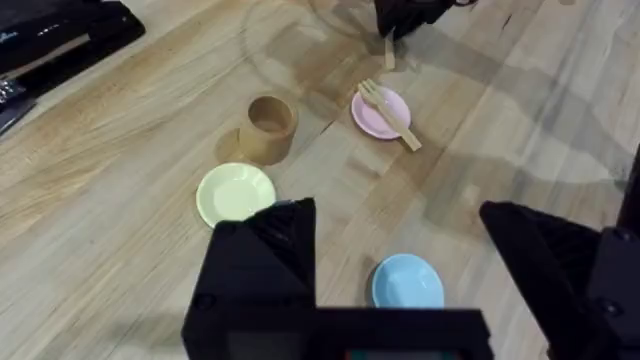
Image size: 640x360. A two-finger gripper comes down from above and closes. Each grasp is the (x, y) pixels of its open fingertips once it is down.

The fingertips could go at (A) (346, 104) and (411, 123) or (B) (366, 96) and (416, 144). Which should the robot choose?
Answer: A

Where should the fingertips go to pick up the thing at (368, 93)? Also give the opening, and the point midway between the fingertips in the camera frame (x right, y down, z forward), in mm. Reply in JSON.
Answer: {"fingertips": [[345, 107], [411, 126]], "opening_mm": 90, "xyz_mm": [80, -86, 469]}

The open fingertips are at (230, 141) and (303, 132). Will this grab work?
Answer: Yes

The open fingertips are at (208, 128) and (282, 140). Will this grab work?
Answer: No

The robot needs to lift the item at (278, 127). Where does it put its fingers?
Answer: [[229, 123], [302, 137]]

